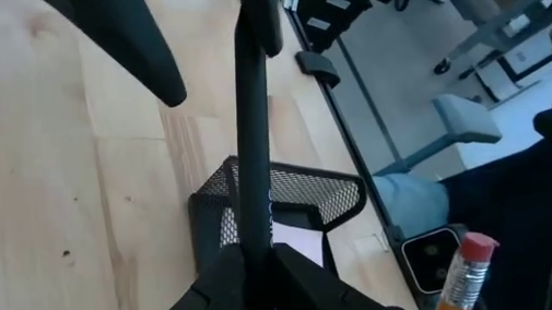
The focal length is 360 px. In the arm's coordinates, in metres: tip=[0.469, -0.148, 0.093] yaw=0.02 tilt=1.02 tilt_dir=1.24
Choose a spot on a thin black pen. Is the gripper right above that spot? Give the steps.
Thin black pen: at (253, 157)
Going straight down, the gripper lands at: (256, 254)
Gap right in the picture ≈ -0.012 m
Gap up in the picture ≈ 0.021 m
Picture right, in the arm's axes = (cos(yaw), sin(yaw)) = (cos(0.02), sin(0.02)) = (1.000, 0.020)
Picture up, in the arm's axes = (-sin(yaw), cos(yaw)) = (-0.020, 1.000)
Move = gap right × picture right + gap up × picture up = -0.012 × (1.000, 0.020) + 0.021 × (-0.020, 1.000) = (-0.012, 0.021) m
Target = tip + move = (0.469, -0.148) + (-0.012, 0.021) = (0.457, -0.127) m
Distance to move = √((-0.012)² + 0.021²) = 0.024 m
Lined up (within 0.02 m)? 0.024 ≥ 0.02, so no
